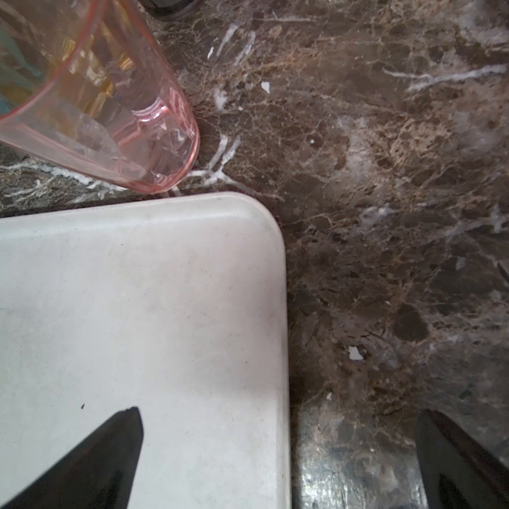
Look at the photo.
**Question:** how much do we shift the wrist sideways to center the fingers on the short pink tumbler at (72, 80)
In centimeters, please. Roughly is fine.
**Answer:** 7 cm to the left

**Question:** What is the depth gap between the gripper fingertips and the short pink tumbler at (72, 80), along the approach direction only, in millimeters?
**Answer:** 50 mm

